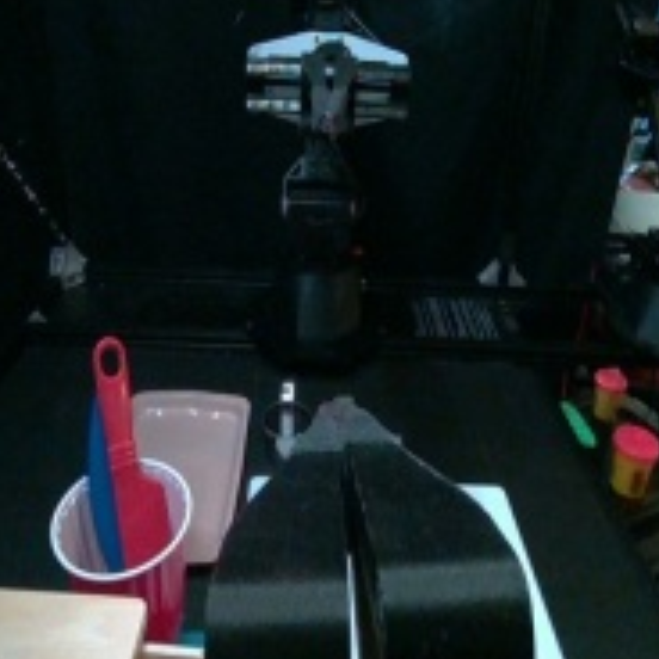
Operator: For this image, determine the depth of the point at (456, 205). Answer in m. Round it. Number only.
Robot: 0.92
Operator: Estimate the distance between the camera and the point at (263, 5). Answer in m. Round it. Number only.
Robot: 0.82
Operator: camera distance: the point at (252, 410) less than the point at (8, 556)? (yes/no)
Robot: No
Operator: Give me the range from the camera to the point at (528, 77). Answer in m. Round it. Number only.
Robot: 0.85
